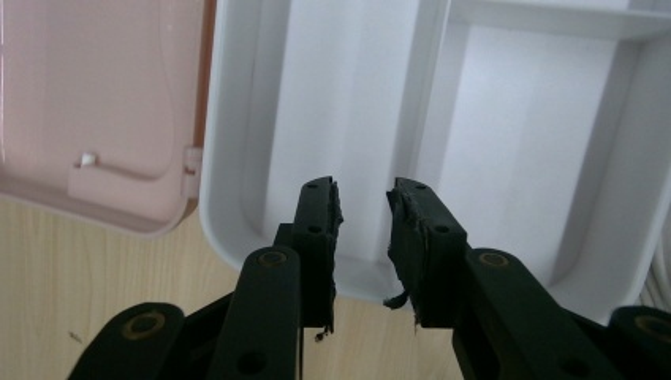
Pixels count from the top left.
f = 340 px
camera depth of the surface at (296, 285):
65 millimeters.
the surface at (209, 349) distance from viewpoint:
65 millimeters.
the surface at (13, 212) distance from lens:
304 millimeters.
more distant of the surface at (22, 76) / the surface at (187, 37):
The surface at (22, 76).
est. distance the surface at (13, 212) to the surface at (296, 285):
367 millimeters.
